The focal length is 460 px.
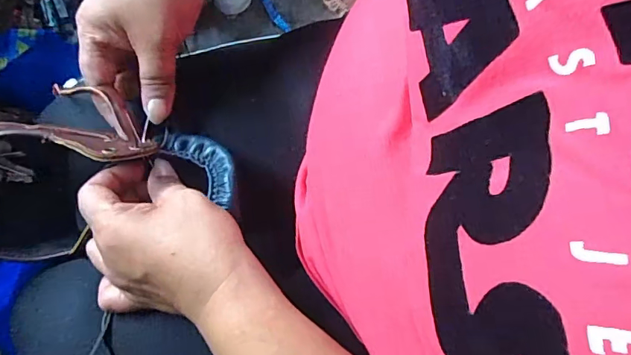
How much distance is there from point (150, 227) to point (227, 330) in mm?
72

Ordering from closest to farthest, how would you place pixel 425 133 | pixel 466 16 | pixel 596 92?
1. pixel 596 92
2. pixel 466 16
3. pixel 425 133

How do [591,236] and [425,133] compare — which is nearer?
[591,236]

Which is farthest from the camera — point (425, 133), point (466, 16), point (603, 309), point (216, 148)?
point (216, 148)

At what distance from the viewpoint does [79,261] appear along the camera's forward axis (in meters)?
0.326

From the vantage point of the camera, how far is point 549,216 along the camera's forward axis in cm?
14.1

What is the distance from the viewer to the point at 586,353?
0.409 ft

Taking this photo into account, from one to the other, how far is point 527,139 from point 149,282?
205mm

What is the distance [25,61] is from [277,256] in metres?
0.451

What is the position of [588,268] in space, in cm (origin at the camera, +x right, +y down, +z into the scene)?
(7.4, 2.5, 12.9)

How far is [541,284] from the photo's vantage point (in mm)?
136

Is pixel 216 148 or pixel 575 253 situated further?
pixel 216 148

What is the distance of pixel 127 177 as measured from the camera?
29.3cm

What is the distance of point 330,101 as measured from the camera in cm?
27.8

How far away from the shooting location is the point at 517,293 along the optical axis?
5.60 inches

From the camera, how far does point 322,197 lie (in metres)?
0.277

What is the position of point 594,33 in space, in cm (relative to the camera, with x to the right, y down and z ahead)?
(8.4, -4.4, 14.5)

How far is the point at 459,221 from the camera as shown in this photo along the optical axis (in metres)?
0.168

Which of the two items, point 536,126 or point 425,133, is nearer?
point 536,126

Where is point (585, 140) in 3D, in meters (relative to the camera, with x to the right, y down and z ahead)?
(0.081, -0.011, 0.143)

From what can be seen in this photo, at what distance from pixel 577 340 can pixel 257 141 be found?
0.827 ft

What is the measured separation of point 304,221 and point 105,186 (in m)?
0.128

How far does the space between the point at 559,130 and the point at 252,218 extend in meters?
0.213
